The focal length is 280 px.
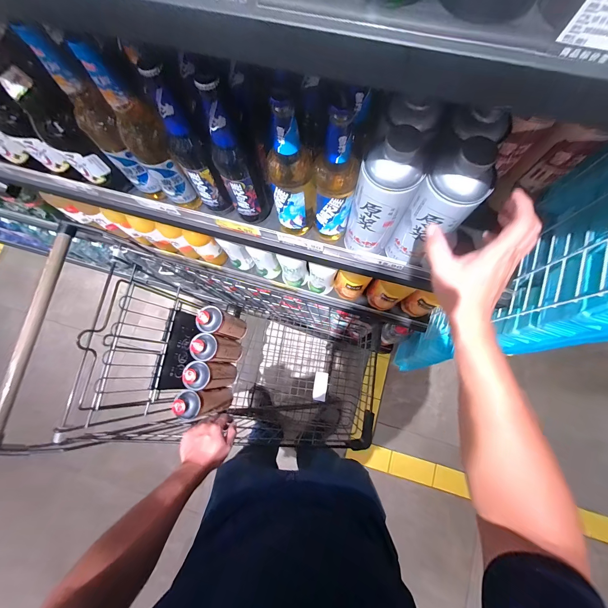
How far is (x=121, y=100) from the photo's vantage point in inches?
14.35

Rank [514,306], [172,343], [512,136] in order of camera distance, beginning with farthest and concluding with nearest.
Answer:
[172,343] > [514,306] > [512,136]

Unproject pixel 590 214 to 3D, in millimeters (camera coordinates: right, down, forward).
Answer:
(409, -127, 394)

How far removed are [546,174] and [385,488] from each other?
1.16m

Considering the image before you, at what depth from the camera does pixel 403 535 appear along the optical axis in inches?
39.73

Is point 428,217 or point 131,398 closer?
point 428,217

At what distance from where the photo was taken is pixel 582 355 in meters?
1.54

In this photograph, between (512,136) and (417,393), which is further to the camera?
(417,393)

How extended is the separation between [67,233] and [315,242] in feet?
1.72

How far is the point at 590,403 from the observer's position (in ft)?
4.84

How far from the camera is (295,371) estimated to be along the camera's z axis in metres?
1.37

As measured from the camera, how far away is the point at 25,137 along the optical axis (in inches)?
18.71

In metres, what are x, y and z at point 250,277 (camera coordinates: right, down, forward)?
(-0.175, -0.086, 0.904)

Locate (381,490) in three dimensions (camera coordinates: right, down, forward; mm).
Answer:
(312, 751, 1113)

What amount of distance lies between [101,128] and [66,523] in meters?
1.29

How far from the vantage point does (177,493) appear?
18.19 inches

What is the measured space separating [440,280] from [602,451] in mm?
1874

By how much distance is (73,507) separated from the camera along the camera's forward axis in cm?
100.5

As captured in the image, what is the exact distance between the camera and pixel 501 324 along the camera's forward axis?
0.53 metres

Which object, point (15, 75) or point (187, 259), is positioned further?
point (187, 259)

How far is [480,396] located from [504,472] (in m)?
0.08

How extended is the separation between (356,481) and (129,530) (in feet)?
1.38

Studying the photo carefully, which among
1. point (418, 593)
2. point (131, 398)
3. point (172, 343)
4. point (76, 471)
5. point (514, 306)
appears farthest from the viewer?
point (76, 471)
